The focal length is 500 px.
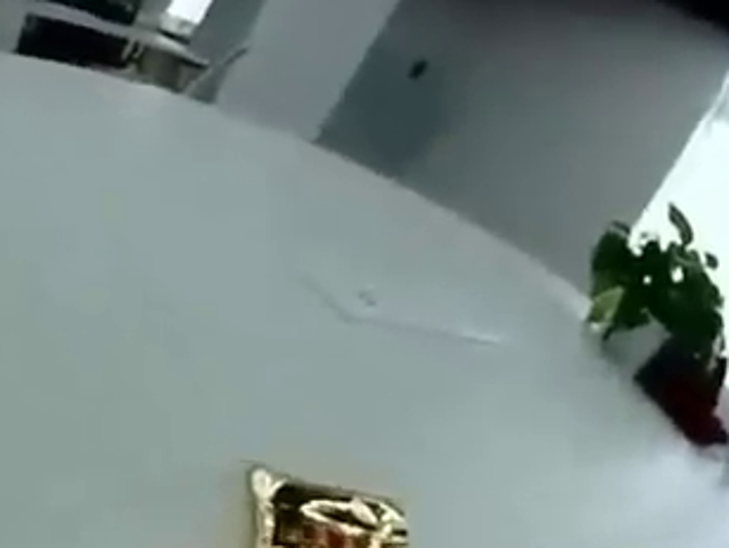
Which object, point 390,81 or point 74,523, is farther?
point 390,81

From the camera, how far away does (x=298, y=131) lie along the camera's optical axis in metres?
2.911

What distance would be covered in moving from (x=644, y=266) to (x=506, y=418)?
29.94 inches

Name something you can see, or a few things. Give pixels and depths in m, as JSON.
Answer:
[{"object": "green potted plant", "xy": [663, 292], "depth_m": 0.868}]

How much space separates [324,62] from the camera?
2.714 m

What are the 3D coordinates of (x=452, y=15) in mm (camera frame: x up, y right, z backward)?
(1817, 665, -3148)

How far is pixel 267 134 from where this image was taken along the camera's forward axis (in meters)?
0.783

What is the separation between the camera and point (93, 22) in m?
1.770

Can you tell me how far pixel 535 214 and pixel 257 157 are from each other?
2.385 metres

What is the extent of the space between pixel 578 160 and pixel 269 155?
2.379 m

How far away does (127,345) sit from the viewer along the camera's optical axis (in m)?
0.174

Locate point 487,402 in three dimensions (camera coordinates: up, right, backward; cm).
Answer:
(-8.3, 8.6, -32.9)

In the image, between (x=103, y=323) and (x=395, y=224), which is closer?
(x=103, y=323)

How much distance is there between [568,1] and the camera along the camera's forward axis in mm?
2644

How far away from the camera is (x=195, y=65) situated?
1992 millimetres

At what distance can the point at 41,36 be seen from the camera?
234.7 cm

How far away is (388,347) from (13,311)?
21.4 centimetres

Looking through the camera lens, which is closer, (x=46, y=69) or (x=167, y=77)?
(x=46, y=69)
